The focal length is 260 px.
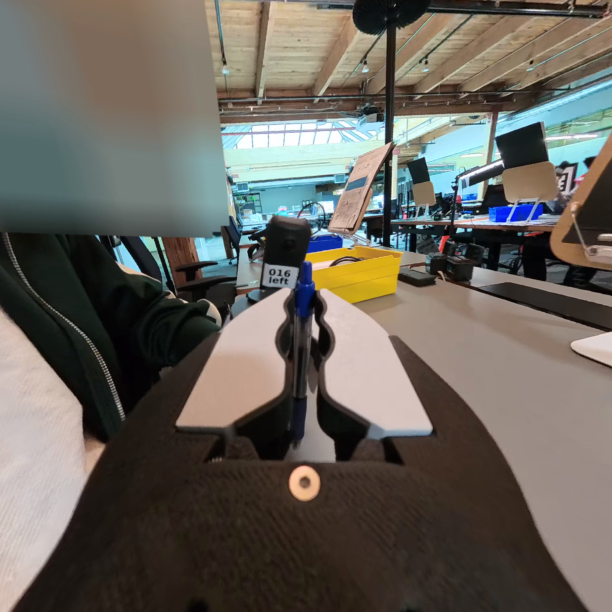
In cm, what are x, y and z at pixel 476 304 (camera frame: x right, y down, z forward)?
(36.3, -0.4, 54.7)

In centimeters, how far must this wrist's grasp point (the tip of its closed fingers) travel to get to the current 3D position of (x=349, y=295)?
47.0

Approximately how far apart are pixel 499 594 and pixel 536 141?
86.32 inches

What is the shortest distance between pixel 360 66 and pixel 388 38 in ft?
15.016

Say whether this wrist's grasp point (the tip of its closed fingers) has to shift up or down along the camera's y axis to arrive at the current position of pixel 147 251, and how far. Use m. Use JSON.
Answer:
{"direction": "up", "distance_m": 0.241}

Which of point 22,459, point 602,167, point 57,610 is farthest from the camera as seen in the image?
point 602,167

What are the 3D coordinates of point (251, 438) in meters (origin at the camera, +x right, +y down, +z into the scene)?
(-0.014, 0.035, 0.068)

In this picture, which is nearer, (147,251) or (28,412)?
(28,412)

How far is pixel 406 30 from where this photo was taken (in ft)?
12.949

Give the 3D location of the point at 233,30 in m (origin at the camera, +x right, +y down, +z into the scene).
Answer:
(-1.011, -3.862, 3.595)

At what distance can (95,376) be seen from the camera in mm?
235

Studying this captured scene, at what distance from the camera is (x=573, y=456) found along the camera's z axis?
0.222 m

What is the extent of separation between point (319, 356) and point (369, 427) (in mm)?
134

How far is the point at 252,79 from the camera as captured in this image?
15.855ft

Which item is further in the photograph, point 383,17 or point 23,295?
point 383,17

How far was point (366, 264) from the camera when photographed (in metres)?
0.583

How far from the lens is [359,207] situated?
4.159 ft

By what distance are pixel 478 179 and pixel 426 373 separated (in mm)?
2496

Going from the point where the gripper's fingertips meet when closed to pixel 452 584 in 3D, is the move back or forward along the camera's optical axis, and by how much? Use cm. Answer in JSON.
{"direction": "back", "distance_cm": 10.6}

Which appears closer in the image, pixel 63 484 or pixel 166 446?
pixel 166 446

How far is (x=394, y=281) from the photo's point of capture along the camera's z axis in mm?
638

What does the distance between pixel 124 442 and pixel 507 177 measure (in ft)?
7.863

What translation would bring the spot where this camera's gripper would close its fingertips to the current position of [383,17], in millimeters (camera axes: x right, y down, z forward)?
(416, -1544, 1234)

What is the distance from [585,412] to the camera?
0.263 m

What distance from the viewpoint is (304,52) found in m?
4.206

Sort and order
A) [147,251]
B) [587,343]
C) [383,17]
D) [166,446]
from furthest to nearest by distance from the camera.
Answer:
[383,17] > [147,251] > [587,343] > [166,446]

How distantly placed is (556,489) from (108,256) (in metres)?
0.546
